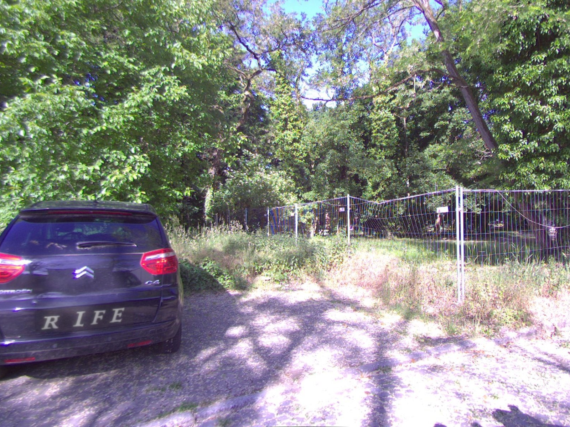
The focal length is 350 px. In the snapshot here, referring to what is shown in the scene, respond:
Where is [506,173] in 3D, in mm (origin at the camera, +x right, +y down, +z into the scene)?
(4855, -849, 7399)

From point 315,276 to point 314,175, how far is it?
16.9 m

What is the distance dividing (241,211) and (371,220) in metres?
19.6

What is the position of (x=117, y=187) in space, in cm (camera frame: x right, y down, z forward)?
(-470, -71, 1023)

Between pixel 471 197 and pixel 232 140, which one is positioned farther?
pixel 471 197

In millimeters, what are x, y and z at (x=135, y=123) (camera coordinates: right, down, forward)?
(-4339, -2540, 10583)

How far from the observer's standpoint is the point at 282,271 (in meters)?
8.33

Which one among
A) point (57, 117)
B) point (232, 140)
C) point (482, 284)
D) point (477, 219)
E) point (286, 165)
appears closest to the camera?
point (482, 284)

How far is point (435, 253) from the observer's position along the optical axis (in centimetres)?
1158

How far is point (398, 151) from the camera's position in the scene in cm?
3124

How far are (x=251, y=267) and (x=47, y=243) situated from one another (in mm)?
5042

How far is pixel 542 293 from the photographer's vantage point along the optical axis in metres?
5.55

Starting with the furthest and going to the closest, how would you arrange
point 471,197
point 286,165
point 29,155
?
1. point 286,165
2. point 471,197
3. point 29,155

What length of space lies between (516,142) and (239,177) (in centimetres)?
1788

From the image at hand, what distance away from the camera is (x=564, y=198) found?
6.77 m

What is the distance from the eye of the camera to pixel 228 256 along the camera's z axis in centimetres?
818

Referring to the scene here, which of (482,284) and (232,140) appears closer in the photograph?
(482,284)

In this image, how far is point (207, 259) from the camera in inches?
298

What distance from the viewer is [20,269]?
3083 mm

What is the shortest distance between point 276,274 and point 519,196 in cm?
576

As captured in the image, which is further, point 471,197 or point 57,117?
point 471,197

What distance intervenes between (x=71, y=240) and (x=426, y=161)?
24.7 m

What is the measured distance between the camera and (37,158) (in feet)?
32.7
